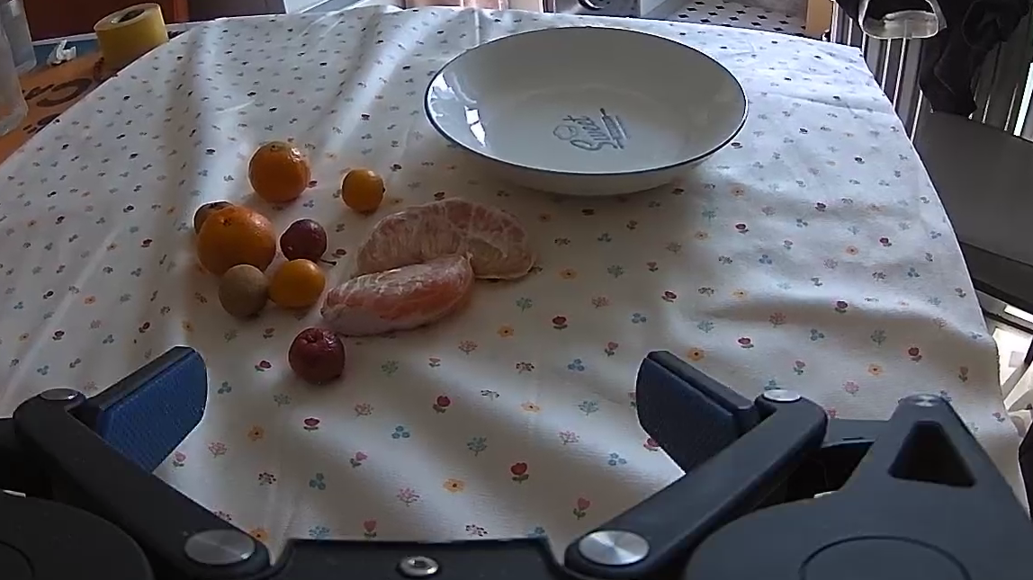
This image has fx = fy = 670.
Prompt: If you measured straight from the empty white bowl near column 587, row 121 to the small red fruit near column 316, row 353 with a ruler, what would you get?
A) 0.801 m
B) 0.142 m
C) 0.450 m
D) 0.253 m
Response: D

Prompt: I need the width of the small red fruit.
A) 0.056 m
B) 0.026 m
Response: B

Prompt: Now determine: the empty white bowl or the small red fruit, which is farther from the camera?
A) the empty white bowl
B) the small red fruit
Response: A

